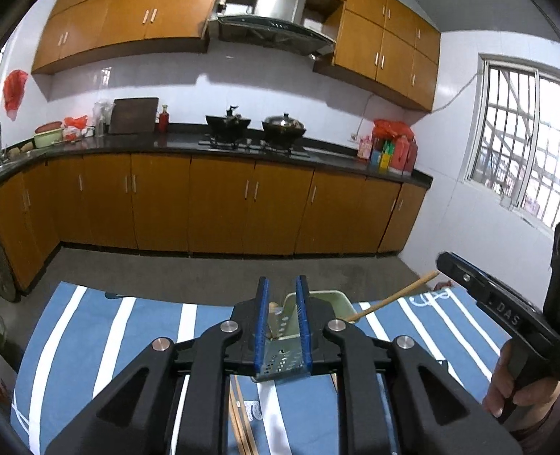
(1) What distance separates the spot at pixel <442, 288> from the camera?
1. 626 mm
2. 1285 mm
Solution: 2. 1285 mm
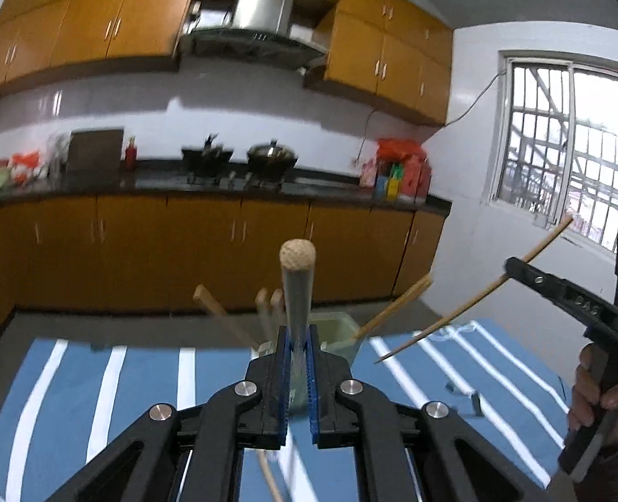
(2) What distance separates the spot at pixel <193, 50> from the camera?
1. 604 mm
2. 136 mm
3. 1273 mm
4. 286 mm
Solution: 3. 1273 mm
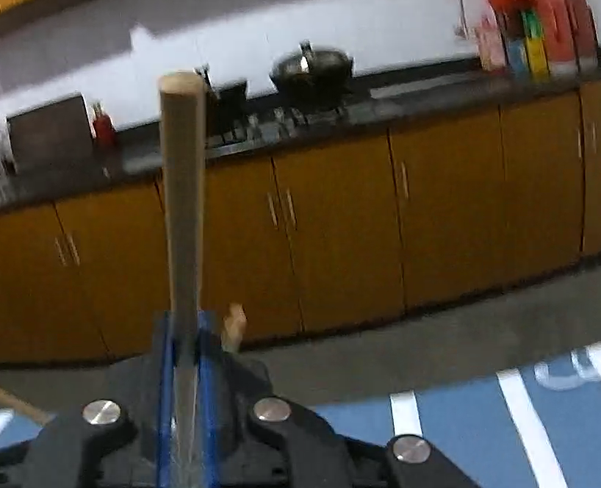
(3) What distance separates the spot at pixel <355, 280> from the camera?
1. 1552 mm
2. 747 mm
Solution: 1. 1552 mm
